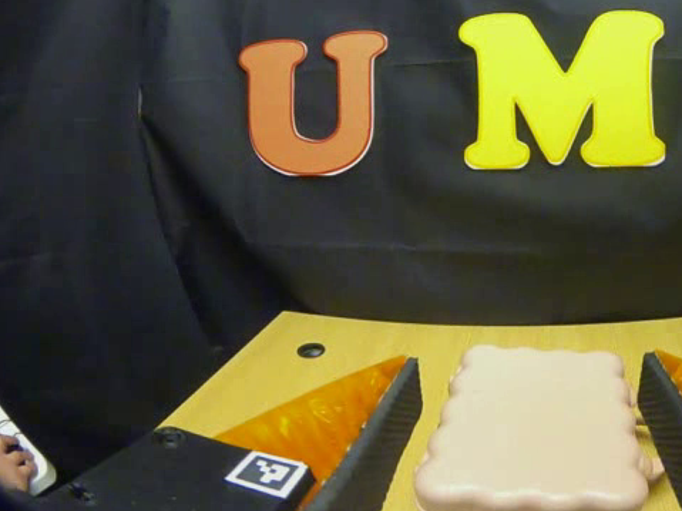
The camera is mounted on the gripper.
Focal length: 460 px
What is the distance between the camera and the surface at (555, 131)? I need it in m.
0.633m
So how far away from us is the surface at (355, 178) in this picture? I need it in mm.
820mm
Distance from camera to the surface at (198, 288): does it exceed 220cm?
nope
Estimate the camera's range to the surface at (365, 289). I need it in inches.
35.2in
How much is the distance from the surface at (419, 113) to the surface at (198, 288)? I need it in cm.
67.4cm
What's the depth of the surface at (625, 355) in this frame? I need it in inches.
24.2in
